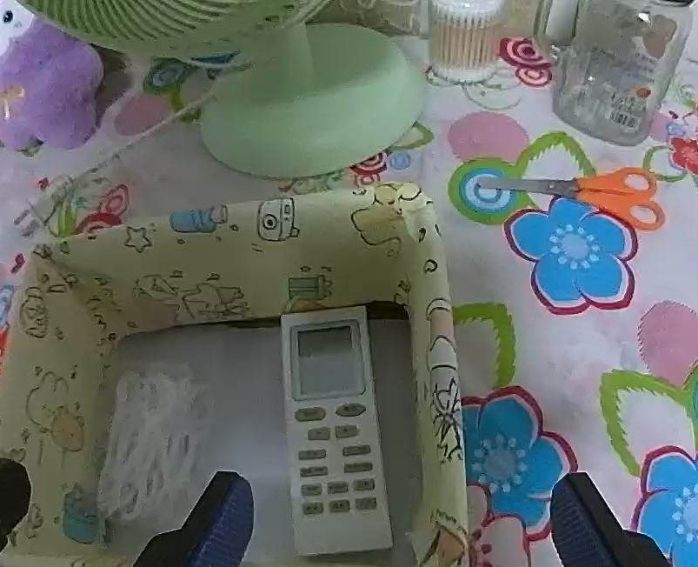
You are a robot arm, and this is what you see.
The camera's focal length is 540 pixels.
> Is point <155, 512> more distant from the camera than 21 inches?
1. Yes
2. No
2
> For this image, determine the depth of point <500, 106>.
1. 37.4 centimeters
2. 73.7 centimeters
1
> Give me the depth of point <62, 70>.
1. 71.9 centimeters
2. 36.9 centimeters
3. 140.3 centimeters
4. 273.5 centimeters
2
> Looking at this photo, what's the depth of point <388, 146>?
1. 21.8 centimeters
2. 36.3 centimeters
2
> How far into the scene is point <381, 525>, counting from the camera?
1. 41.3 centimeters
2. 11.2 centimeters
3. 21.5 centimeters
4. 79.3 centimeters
3
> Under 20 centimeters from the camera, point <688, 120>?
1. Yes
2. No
2
